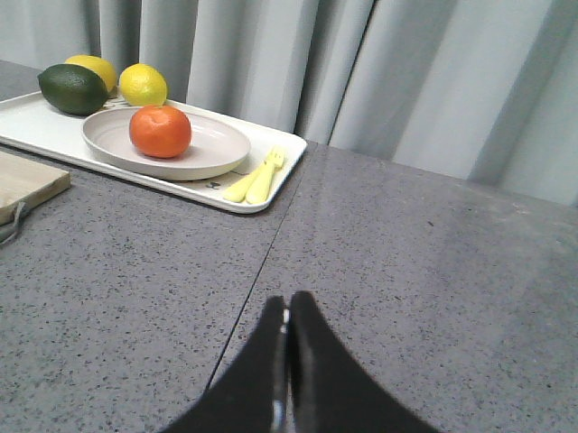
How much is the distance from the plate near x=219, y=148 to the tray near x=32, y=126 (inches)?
9.0 in.
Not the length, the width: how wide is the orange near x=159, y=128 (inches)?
2.7 in.
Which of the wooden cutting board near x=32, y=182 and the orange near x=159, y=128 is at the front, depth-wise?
The wooden cutting board.
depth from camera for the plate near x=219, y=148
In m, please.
0.588 m.
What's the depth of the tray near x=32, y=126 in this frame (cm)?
55.2 cm.
